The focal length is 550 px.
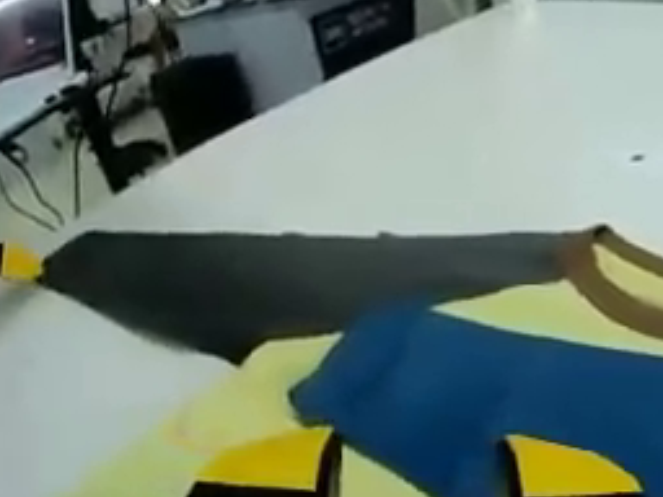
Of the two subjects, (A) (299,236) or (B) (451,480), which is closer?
(B) (451,480)

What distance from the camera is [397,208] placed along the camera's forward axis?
0.41 meters

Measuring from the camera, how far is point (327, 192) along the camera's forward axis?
456mm

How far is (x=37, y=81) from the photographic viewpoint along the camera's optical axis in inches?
24.55

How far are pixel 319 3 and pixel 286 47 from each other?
24.3 centimetres

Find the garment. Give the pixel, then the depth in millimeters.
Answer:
(635,418), 195 millimeters

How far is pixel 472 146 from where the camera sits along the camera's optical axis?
0.46 m

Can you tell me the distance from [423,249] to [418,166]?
0.421 ft

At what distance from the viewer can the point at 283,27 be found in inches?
84.58

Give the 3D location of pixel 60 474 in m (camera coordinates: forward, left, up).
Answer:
(0.262, 0.153, -0.128)

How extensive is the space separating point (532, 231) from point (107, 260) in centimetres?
35.3

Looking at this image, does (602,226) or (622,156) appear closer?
(602,226)

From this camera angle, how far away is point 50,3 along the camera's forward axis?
0.57 metres

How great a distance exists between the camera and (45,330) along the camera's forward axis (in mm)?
392

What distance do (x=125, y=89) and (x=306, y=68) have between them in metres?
2.42

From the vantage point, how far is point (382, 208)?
41.1 centimetres

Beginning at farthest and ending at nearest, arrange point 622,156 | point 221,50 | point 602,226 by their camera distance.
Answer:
point 221,50, point 622,156, point 602,226

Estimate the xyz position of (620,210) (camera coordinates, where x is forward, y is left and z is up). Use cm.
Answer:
(32.3, -18.7, 2.2)
